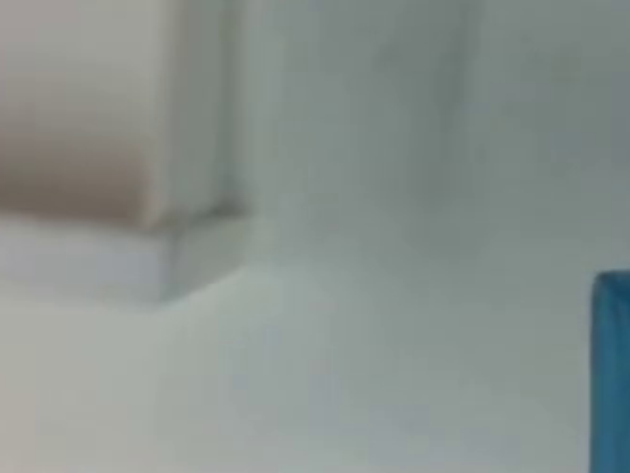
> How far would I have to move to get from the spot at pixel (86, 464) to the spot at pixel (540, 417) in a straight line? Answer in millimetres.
Approximately 101 mm.
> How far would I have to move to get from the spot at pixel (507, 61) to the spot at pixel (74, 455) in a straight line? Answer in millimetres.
Approximately 130 mm.
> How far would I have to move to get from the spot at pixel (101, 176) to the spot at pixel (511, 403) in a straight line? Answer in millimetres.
Approximately 104 mm.
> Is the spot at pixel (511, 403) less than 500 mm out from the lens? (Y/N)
Y.
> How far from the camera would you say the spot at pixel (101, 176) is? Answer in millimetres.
Approximately 263 mm.
